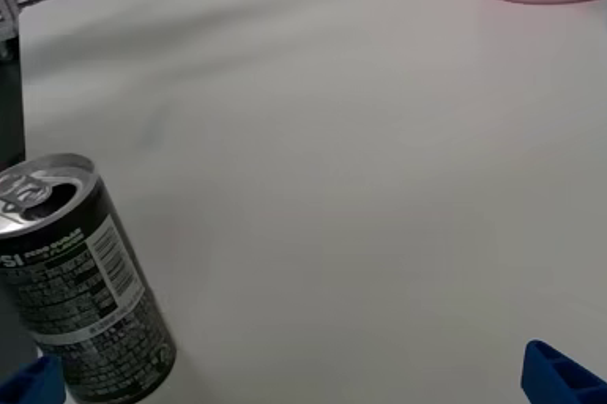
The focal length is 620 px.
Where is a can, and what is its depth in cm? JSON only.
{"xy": [60, 246], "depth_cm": 21.9}
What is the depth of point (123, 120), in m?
0.52
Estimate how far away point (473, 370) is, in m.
0.25
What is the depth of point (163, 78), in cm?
57.6
